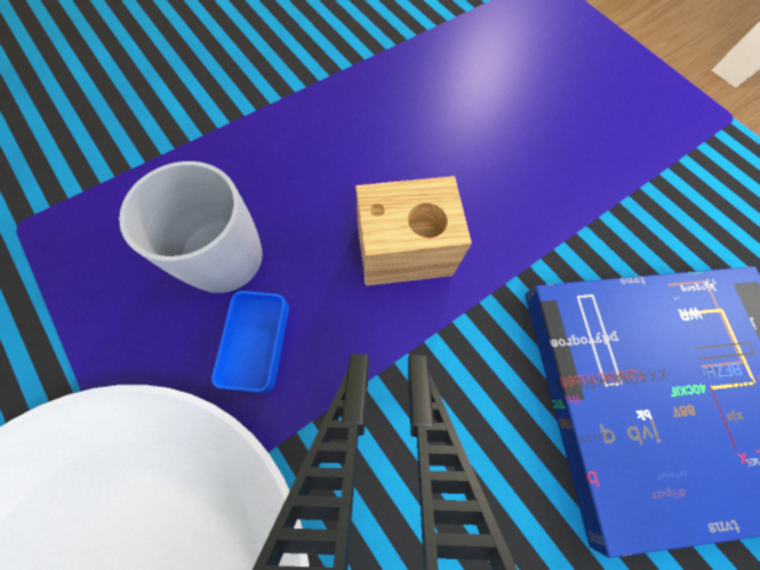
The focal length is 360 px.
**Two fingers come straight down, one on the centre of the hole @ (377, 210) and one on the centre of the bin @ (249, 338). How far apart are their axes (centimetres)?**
approx. 11.5 centimetres

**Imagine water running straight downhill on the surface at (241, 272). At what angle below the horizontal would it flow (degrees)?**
approx. 84 deg

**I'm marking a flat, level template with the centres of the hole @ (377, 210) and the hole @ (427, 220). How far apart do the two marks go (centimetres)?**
approx. 3.4 centimetres

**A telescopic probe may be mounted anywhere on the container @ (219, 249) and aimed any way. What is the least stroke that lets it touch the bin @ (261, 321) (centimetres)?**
approx. 0.7 centimetres

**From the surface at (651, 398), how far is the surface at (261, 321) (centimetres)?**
approx. 26.9 centimetres

